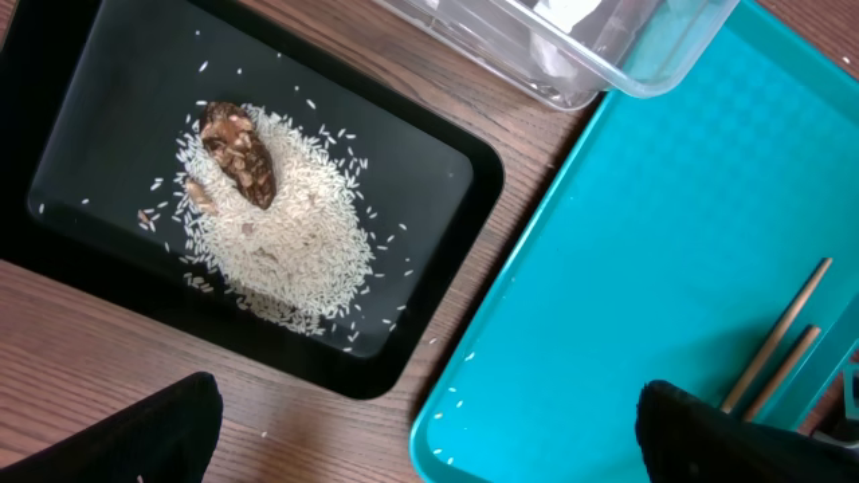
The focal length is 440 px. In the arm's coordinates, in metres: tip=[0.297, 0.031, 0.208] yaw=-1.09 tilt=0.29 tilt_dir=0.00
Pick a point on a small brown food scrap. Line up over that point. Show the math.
Small brown food scrap: pixel (234, 145)
Where the gripper would land: (388, 231)
Offset right in the picture ≈ -0.091 m
Offset up in the picture ≈ 0.057 m
Picture right, in the arm's axes = (cos(yaw), sin(yaw)) = (cos(-1.09), sin(-1.09)) = (0.462, -0.887)
Picture up, in the arm's axes = (-sin(yaw), cos(yaw)) = (0.887, 0.462)
Move = offset right × picture right + offset up × picture up = -0.091 × (0.462, -0.887) + 0.057 × (0.887, 0.462) = (0.009, 0.107) m
Target = tip + move = (0.297, 0.031) + (0.009, 0.107) = (0.306, 0.138) m
Length of the move = √(0.009² + 0.107²) = 0.107 m
Lined up before moving (within 0.02 m)? 0.107 ≥ 0.02, so no
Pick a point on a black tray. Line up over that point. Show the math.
Black tray: pixel (102, 81)
Where the gripper would land: (388, 231)
Offset right in the picture ≈ -0.171 m
Offset up in the picture ≈ 0.095 m
Picture right, in the arm's axes = (cos(yaw), sin(yaw)) = (cos(-1.09), sin(-1.09)) = (0.462, -0.887)
Picture up, in the arm's axes = (-sin(yaw), cos(yaw)) = (0.887, 0.462)
Move = offset right × picture right + offset up × picture up = -0.171 × (0.462, -0.887) + 0.095 × (0.887, 0.462) = (0.005, 0.196) m
Target = tip + move = (0.297, 0.031) + (0.005, 0.196) = (0.302, 0.227) m
Length of the move = √(0.005² + 0.196²) = 0.196 m
Lined up before moving (within 0.02 m)? 0.196 ≥ 0.02, so no
